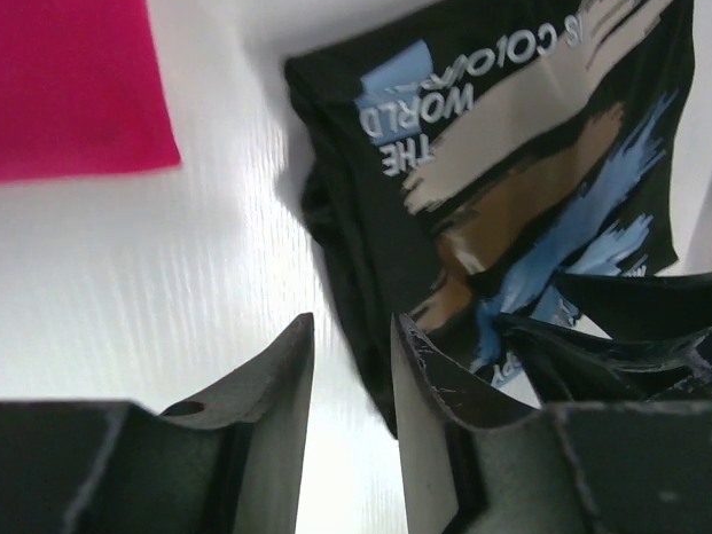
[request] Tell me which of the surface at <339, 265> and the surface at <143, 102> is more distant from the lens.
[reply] surface at <339, 265>
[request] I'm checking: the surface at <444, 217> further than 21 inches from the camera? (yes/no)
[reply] No.
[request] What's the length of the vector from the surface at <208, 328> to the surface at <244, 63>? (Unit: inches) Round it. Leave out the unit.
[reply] 4
